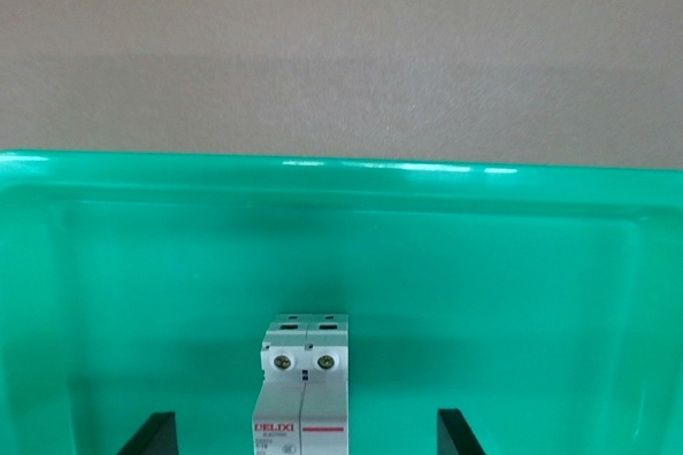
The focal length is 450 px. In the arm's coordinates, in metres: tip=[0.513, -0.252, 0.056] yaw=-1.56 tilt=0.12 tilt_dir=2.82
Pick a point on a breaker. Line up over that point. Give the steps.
Breaker: at (304, 427)
Spot straight below the gripper: (306, 418)
Error right in the image: about -0.001 m
Error up in the image: about -0.002 m
Image right, in the arm's axes = (cos(yaw), sin(yaw)) = (cos(-1.56), sin(-1.56)) = (0.011, -1.000)
Image up, in the arm's axes = (-sin(yaw), cos(yaw)) = (1.000, 0.011)
Move = error right * image right + error up * image up = -0.001 * (0.011, -1.000) + (-0.002) * (1.000, 0.011) = (-0.002, 0.001) m
New position = tip + move = (0.513, -0.252) + (-0.002, 0.001) = (0.511, -0.251) m
Length of the move = sqrt((-0.002)^2 + 0.001^2) = 0.002 m
Lined up to begin with (within 0.02 m)? 0.002 < 0.02, so yes
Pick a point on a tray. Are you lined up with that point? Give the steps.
Tray: at (565, 278)
Spot straight below the gripper: (306, 418)
Error right in the image: about 0.120 m
Error up in the image: about 0.036 m
Image right, in the arm's axes = (cos(yaw), sin(yaw)) = (cos(-1.56), sin(-1.56)) = (0.011, -1.000)
Image up, in the arm's axes = (-sin(yaw), cos(yaw)) = (1.000, 0.011)
Move = error right * image right + error up * image up = 0.120 * (0.011, -1.000) + 0.036 * (1.000, 0.011) = (0.037, -0.120) m
New position = tip + move = (0.513, -0.252) + (0.037, -0.120) = (0.550, -0.372) m
Length of the move = sqrt(0.037^2 + (-0.120)^2) = 0.126 m
Lined up (within 0.02 m)? 0.126 >= 0.02, so no
